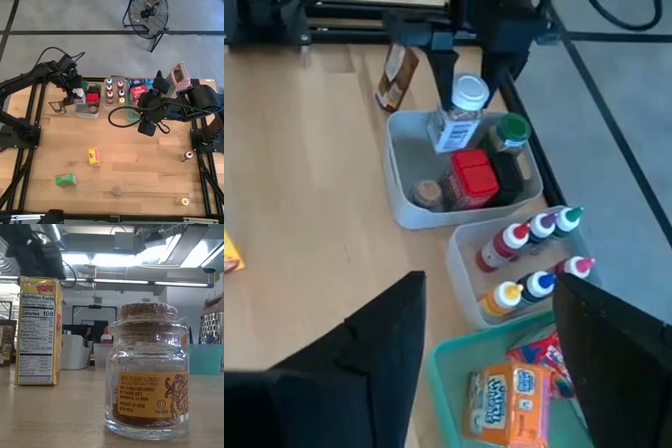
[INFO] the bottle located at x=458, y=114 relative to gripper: 0.9 centimetres left, then 0.8 centimetres up, then 37.4 centimetres forward.
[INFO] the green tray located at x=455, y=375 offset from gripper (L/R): 1.2 centimetres left.
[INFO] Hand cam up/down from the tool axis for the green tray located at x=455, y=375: Down.
